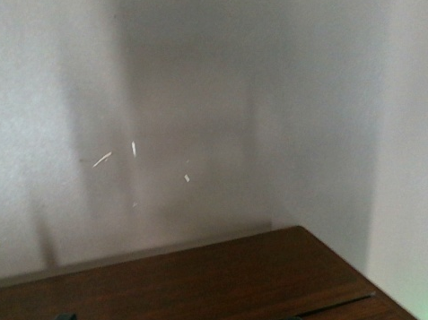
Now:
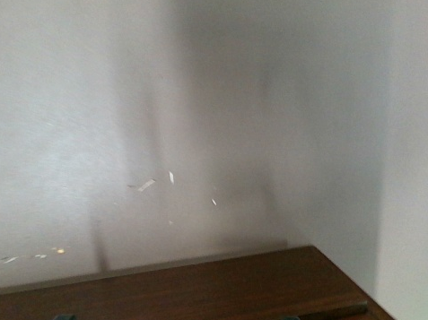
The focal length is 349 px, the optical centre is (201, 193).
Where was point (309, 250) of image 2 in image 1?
[298, 232]
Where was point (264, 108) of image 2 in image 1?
[245, 61]
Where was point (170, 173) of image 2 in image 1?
[132, 143]
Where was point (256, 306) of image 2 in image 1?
[243, 304]
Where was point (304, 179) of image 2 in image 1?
[292, 149]
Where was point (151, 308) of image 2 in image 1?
[112, 313]
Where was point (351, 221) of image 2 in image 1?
[342, 197]
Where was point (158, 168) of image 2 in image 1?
[116, 136]
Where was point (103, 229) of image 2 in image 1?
[49, 215]
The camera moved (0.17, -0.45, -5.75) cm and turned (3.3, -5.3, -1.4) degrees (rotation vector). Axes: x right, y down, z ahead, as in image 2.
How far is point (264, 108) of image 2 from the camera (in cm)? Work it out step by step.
Same point in image 1: (245, 61)
Lens distortion: small
With the camera's turn undone = (245, 61) rotated by (-3.3, 5.3, 1.4) degrees = (280, 83)
Shift in y = 83 - 108 = -25 px
Pixels from centre = 83 - 193 = -110 px
Depth = (focal length * move down - pixels from centre * move ahead) / shift = (349 * (-0.45) - (-110) * (-5.75)) / (-25) = (-157.05 - 632.5) / (-25) = -789.55 / (-25) = 31.6 cm
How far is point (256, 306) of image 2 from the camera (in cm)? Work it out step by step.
Same point in image 1: (243, 304)
Lens distortion: small
With the camera's turn undone = (243, 304) rotated by (-3.3, 5.3, 1.4) degrees = (274, 330)
Shift in y = 330 - 306 = 24 px
Pixels from centre = 330 - 193 = 137 px
Depth = (focal length * move down - pixels from centre * move ahead) / shift = (349 * (-0.45) - 137 * (-5.75)) / 24 = (-157.05 - (-787.75)) / 24 = 630.7 / 24 = 26.3 cm
